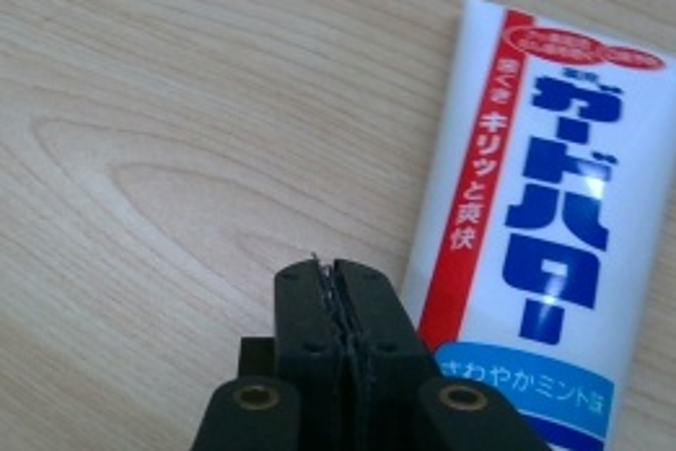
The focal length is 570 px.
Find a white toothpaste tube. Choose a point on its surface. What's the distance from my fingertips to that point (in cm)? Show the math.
Where the fingertips would meet: pixel (323, 302), depth ~ 11.2 cm
White toothpaste tube: pixel (568, 107), depth ~ 12.6 cm
Forward = object depth - fingertip depth = 12.6 - 11.2 = 1.4 cm
Right of the fingertips ~ 5.6 cm
Down from the fingertips ~ -4.3 cm
Straight-line distance = sqrt(forward**2 + right**2 + down**2) = sqrt(1.4**2 + 5.6**2 + (-4.3)**2) = 7.2 cm
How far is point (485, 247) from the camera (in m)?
0.119
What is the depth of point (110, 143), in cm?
15.3
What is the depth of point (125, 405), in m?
0.130
